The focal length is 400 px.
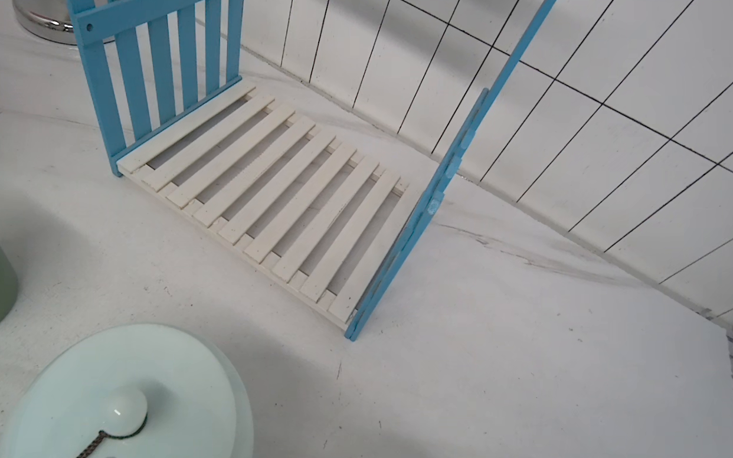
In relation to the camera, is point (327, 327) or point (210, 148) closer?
point (327, 327)

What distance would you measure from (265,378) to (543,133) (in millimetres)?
436

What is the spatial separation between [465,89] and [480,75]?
0.023 m

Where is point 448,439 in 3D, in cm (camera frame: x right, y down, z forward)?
(6.8, 16.7, 33.6)

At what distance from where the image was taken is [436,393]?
358 mm

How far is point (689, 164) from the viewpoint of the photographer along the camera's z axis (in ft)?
1.628

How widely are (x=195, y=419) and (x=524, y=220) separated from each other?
1.579 feet

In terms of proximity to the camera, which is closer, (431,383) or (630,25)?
(431,383)

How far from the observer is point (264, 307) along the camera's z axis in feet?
1.156

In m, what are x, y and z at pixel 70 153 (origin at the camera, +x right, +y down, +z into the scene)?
(-0.312, -0.075, 0.383)

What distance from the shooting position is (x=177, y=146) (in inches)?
17.10

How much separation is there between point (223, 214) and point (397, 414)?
0.246m

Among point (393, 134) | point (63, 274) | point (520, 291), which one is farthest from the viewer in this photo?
point (393, 134)

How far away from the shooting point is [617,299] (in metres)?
0.516

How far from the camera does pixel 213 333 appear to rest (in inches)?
12.64

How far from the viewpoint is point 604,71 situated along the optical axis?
18.77 inches

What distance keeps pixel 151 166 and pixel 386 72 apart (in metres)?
0.338

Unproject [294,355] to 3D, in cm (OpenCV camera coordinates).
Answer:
(-6.4, 10.3, 33.3)

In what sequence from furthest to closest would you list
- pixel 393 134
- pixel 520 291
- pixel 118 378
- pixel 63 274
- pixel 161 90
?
pixel 393 134, pixel 520 291, pixel 161 90, pixel 63 274, pixel 118 378

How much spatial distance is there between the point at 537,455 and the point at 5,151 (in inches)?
22.52

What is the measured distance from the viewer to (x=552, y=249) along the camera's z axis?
1.751 ft

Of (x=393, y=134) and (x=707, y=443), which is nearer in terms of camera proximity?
(x=707, y=443)

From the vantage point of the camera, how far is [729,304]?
568 mm
